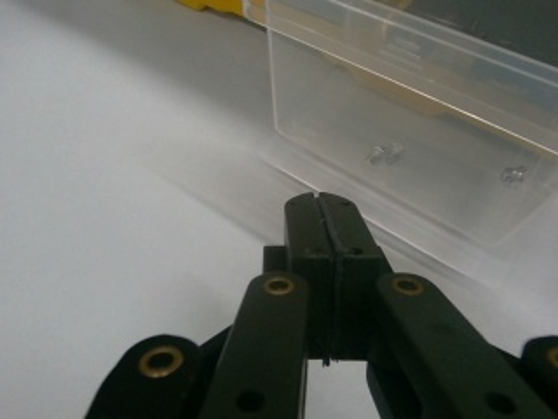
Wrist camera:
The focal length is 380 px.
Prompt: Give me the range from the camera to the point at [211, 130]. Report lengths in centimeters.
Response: 22.3 cm

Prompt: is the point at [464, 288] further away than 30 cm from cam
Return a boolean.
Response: false

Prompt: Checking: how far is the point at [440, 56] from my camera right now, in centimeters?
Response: 10.3 cm

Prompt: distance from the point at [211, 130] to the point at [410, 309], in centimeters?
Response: 18.1 cm

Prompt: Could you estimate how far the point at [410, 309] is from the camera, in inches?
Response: 2.6 in

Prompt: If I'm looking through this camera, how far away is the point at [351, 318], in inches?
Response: 3.2 in

